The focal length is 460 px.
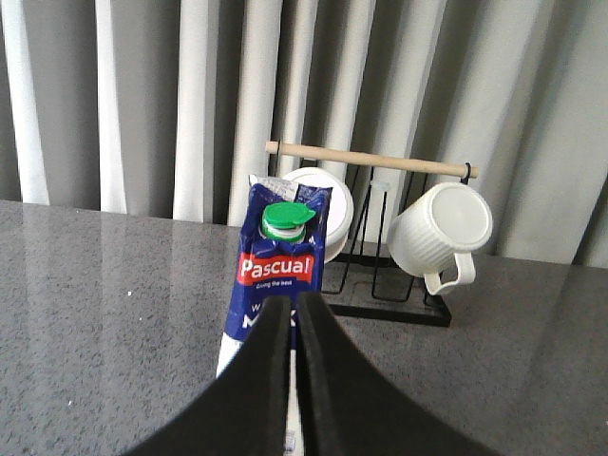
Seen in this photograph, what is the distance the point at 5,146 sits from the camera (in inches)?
27.57

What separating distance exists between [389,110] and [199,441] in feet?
2.036

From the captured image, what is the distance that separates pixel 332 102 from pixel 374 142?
0.091 meters

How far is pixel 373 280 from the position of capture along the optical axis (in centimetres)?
57.5

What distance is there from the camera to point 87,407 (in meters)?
0.383

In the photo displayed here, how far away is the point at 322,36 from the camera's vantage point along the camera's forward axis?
2.011ft

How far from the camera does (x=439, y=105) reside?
66.9cm

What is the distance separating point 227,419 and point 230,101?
63.4 cm

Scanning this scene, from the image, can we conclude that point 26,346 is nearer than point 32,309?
Yes

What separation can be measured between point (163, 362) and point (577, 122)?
62.9 centimetres

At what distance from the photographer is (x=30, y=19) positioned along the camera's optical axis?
0.593m

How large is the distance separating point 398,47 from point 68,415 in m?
0.542

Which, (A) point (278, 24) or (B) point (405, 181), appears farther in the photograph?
(B) point (405, 181)

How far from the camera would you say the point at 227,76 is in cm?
64.8

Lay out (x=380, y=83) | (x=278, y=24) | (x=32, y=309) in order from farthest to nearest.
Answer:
1. (x=380, y=83)
2. (x=278, y=24)
3. (x=32, y=309)

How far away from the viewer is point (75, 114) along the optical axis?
67.1cm

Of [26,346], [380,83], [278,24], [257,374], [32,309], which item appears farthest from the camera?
[380,83]

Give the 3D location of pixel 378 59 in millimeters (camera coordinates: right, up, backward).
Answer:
(100, 199, -630)

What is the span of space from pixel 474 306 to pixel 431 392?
0.643 feet

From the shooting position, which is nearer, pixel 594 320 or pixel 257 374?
pixel 257 374

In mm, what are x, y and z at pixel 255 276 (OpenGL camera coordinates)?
(-31, -44, -293)

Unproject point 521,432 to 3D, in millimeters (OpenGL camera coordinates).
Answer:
(191, -200, -415)

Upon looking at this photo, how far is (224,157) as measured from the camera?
694 millimetres
